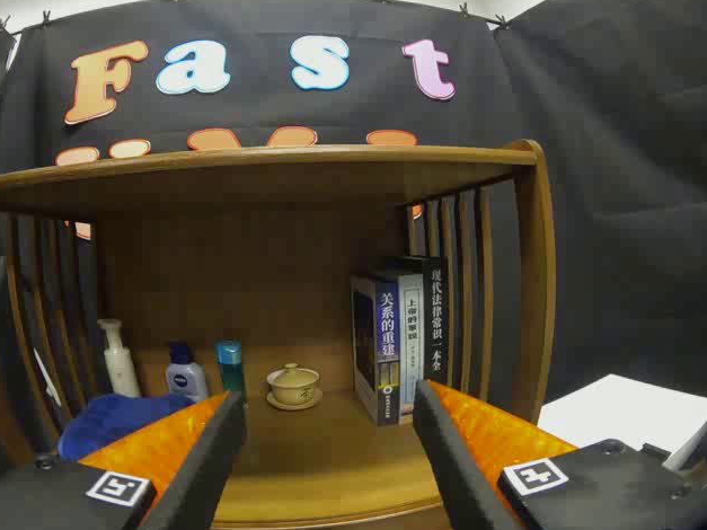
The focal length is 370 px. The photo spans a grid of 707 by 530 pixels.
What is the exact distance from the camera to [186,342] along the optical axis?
561 millimetres

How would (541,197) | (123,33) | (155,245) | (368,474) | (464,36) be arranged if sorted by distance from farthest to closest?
(464,36) → (123,33) → (155,245) → (368,474) → (541,197)

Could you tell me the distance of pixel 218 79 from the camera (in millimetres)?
906

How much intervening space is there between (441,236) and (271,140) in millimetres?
688

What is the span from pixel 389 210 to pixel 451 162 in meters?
0.345

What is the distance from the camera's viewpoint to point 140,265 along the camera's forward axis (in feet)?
1.750

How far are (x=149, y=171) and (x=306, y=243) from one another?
37.6 cm

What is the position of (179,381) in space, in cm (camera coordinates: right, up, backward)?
(-26.0, -21.0, -49.5)

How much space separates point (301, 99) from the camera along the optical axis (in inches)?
39.06

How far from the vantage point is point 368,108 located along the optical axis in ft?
3.474

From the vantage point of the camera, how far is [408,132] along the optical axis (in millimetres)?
1107

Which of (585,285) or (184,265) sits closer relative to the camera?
(184,265)

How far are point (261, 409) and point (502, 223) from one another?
2.713ft

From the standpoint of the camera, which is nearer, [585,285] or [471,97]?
[585,285]

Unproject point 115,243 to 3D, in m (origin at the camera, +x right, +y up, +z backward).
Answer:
(-0.391, 0.037, -0.519)

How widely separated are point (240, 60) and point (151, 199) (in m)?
0.850

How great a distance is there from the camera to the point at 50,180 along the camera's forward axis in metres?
0.211

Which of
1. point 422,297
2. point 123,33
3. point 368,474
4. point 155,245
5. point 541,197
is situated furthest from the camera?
point 123,33

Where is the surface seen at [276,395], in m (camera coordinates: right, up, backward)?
(-0.116, -0.236, -0.537)

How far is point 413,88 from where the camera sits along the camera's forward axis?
1.102 meters

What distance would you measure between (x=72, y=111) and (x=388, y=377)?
115.7 centimetres

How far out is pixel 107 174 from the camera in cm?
22.5

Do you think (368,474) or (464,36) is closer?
(368,474)
